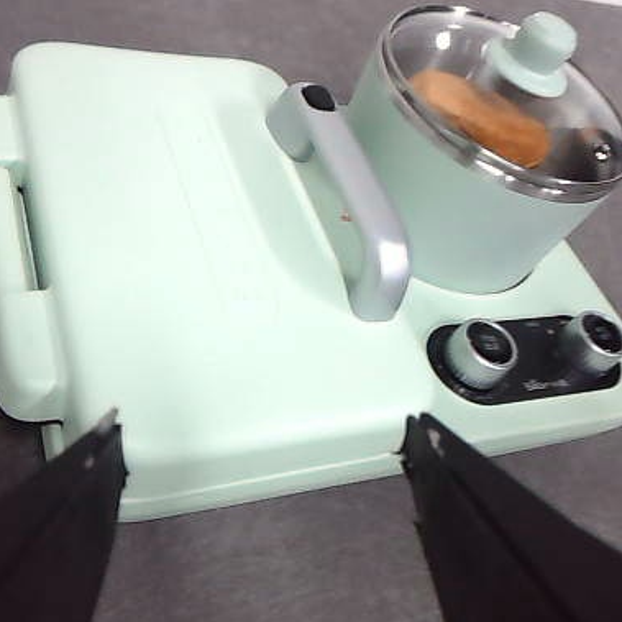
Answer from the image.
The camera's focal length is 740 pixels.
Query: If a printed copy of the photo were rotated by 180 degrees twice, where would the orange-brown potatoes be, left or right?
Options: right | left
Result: right
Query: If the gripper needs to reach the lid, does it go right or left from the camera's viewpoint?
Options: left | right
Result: right
